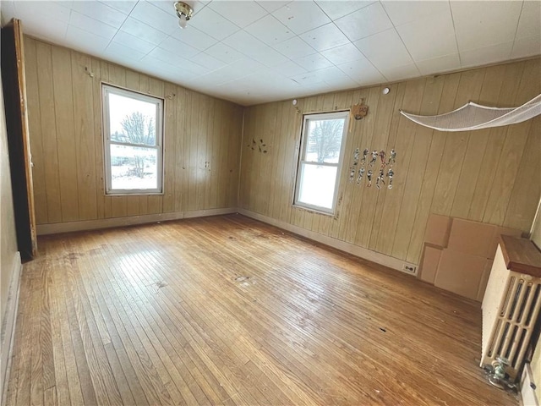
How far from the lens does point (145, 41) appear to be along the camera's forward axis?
2570 millimetres

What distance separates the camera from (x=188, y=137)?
14.8 feet

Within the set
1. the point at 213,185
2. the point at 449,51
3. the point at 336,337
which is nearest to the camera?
the point at 336,337

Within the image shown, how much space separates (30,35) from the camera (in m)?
2.73

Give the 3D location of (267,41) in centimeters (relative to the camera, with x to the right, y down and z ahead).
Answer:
(-3, -171, 231)

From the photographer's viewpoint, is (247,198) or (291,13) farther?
(247,198)

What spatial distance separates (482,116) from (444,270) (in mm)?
1784

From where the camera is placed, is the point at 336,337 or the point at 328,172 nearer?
the point at 336,337

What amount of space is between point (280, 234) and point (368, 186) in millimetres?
1803

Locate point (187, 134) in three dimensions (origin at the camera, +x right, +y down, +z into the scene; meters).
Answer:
(-1.71, -1.39, 4.49)

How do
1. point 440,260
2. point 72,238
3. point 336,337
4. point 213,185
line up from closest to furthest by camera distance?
1. point 336,337
2. point 440,260
3. point 72,238
4. point 213,185

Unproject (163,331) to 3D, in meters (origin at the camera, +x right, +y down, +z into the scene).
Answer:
(-0.81, 0.97, 1.66)

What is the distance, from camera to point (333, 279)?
106 inches

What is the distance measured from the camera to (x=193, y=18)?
206cm

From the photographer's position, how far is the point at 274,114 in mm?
4656

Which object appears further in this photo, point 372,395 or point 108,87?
point 108,87

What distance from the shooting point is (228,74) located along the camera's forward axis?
3391 mm

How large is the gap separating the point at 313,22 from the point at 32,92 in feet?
11.9

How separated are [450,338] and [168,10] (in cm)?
379

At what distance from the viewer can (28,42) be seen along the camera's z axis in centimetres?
275

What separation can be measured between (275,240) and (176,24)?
3.15 m

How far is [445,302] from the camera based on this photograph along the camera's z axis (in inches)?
94.7

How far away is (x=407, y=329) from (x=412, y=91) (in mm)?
2830
